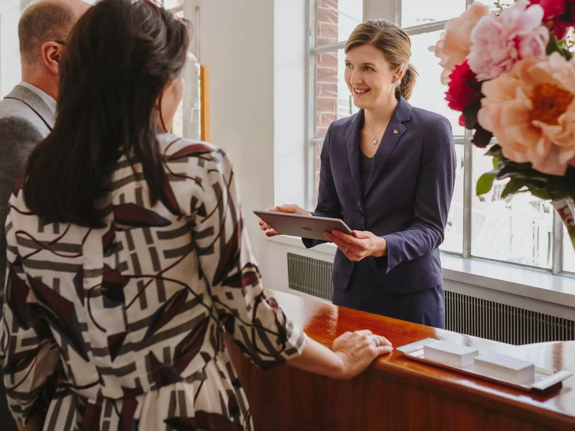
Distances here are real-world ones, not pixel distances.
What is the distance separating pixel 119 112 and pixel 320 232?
3.17ft

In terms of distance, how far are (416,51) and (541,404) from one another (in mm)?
2910

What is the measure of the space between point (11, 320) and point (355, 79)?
161 cm

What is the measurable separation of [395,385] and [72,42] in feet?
3.21

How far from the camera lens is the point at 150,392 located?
104 cm

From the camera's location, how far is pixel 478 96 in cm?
105

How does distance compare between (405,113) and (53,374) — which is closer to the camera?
(53,374)

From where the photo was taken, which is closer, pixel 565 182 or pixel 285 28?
pixel 565 182

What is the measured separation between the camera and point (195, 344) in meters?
1.06

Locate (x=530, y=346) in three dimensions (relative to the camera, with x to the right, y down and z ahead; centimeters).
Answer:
(60, 33, 149)

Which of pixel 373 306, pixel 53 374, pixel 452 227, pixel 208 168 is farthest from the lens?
pixel 452 227

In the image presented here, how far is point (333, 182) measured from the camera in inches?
96.3

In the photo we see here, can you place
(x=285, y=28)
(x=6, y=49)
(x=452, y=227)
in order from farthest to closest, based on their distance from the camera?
1. (x=6, y=49)
2. (x=285, y=28)
3. (x=452, y=227)

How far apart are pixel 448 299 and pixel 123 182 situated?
8.07 ft

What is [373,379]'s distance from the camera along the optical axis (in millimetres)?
1401

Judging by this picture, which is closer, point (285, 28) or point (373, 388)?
point (373, 388)

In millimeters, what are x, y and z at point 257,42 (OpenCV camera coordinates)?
(-221, -1278, 4424)

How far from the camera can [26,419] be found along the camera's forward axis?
1221 millimetres

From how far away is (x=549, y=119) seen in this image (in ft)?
2.97

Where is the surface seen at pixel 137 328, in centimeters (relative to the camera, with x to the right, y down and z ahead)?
(-25, 19, 101)

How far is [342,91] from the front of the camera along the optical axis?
4.36 meters

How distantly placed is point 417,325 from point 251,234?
10.00ft

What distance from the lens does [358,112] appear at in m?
2.46
